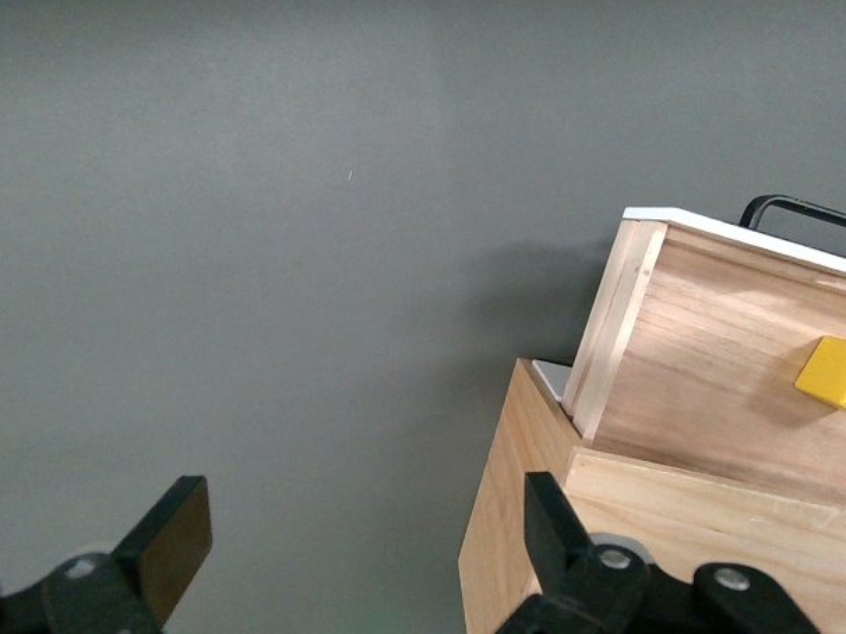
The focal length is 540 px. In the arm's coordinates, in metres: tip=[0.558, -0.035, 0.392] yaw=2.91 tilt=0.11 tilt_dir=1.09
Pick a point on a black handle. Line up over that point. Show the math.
Black handle: at (785, 201)
Where the gripper would land: (404, 289)
Gap right in the image ≈ 0.286 m
Gap up in the image ≈ 0.086 m
Image right, in the arm's axes = (cos(yaw), sin(yaw)) = (cos(2.91), sin(2.91)) = (-0.973, 0.230)
Image up, in the arm's axes = (-sin(yaw), cos(yaw)) = (-0.230, -0.973)
Move = gap right × image right + gap up × image up = 0.286 × (-0.973, 0.230) + 0.086 × (-0.230, -0.973) = (-0.298, -0.018) m
Target = tip + move = (0.558, -0.035) + (-0.298, -0.018) = (0.260, -0.053) m
Distance to move = √((-0.298)² + (-0.018)²) = 0.299 m
Lined up already (within 0.02 m)? 0.299 ≥ 0.02, so no
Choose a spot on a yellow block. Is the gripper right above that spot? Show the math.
Yellow block: at (822, 379)
Where the gripper would land: (404, 289)
Gap right in the image ≈ 0.339 m
Gap up in the image ≈ -0.055 m
Image right, in the arm's axes = (cos(yaw), sin(yaw)) = (cos(2.91), sin(2.91)) = (-0.973, 0.230)
Image up, in the arm's axes = (-sin(yaw), cos(yaw)) = (-0.230, -0.973)
Move = gap right × image right + gap up × image up = 0.339 × (-0.973, 0.230) + (-0.055) × (-0.230, -0.973) = (-0.317, 0.131) m
Target = tip + move = (0.558, -0.035) + (-0.317, 0.131) = (0.241, 0.096) m
Distance to move = √((-0.317)² + 0.131²) = 0.343 m
Lined up (within 0.02 m)? 0.343 ≥ 0.02, so no
